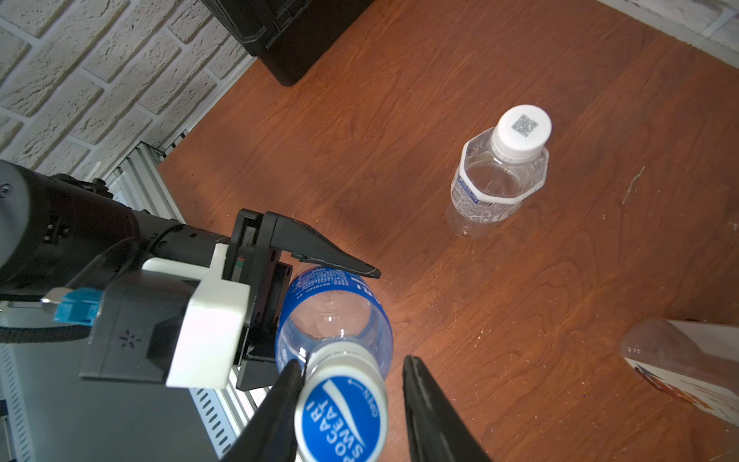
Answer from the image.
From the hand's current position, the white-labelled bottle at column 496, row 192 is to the right.
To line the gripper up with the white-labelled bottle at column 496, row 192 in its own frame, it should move 10 cm to the right and 2 cm up.
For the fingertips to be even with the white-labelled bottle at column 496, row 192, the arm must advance 13 cm.
